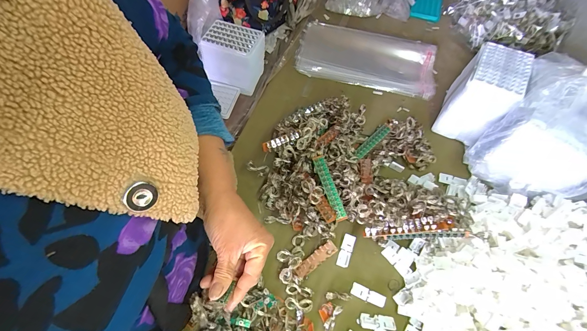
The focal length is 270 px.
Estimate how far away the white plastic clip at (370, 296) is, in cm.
45.4
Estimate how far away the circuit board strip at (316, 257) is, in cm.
47.2
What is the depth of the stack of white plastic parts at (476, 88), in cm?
55.7
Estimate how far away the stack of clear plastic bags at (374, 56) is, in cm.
69.4
